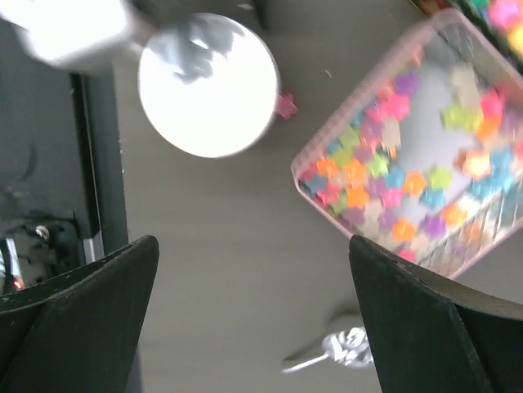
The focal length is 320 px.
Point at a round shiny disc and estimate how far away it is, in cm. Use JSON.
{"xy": [209, 81], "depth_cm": 19.2}
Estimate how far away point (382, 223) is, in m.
0.31
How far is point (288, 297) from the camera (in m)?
0.36
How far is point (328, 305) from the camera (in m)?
0.36
